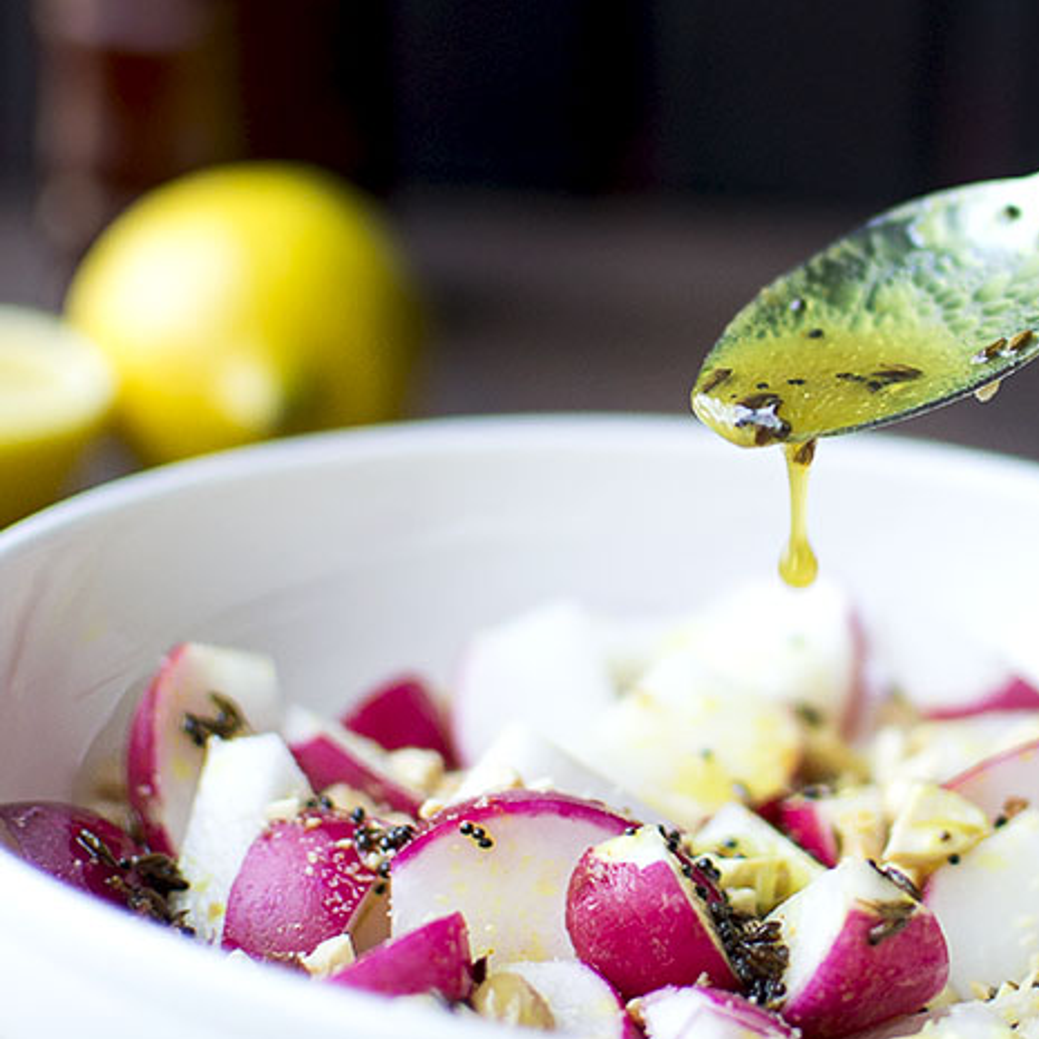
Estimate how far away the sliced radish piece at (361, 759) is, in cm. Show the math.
Opposite edges: (285, 742), (426, 796)
True span ≈ 2.0 cm
Span in the image = sqrt((426 - 285)^2 + (796 - 742)^2) = 151 px
Focal length ≈ 4120 px
Distance = focal length * true span / span in the image = 4120 * 2.0 / 151 = 54.6 cm
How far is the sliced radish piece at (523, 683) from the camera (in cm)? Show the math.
Opposite edges: (452, 698), (611, 661)
True span ≈ 2.3 cm
Span in the image = sqrt((611 - 452)^2 + (698 - 661)^2) = 163 px
Distance = focal length * true span / span in the image = 4120 * 2.3 / 163 = 58.1 cm
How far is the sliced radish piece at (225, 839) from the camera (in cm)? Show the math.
Opposite edges: (291, 752), (185, 925)
True span ≈ 2.6 cm
Span in the image = sqrt((291 - 185)^2 + (925 - 752)^2) = 203 px
Distance = focal length * true span / span in the image = 4120 * 2.6 / 203 = 52.8 cm
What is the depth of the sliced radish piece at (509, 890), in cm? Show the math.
Opposite edges: (415, 835), (622, 834)
True span ≈ 2.5 cm
Span in the image = sqrt((622 - 415)^2 + (835 - 834)^2) = 207 px
Distance = focal length * true span / span in the image = 4120 * 2.5 / 207 = 49.8 cm
